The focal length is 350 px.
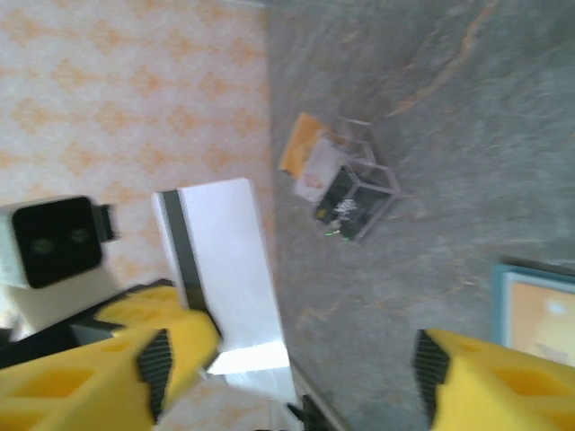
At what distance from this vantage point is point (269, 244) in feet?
2.402

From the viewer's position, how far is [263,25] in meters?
0.719

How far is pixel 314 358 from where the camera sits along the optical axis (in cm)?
55.8

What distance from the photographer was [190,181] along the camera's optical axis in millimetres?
696

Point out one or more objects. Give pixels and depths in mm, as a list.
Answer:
- card (225,270): 138 mm

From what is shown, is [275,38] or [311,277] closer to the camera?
[311,277]

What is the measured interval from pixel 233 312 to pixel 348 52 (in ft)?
1.164

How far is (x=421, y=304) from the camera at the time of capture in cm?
31.9

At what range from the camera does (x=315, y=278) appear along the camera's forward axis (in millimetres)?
528

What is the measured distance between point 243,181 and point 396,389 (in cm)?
33.4

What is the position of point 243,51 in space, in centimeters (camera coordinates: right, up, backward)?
(-9.8, 32.7, -71.1)

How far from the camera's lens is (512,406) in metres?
0.056

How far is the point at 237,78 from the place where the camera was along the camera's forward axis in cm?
71.2

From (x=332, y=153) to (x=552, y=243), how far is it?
0.657ft

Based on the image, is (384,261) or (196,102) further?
(196,102)

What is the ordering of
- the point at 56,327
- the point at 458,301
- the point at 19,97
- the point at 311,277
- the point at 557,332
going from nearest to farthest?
the point at 56,327, the point at 557,332, the point at 458,301, the point at 311,277, the point at 19,97

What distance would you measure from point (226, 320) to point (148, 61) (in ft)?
2.132

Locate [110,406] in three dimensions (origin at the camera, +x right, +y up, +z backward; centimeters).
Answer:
(-3.4, -3.6, -6.5)
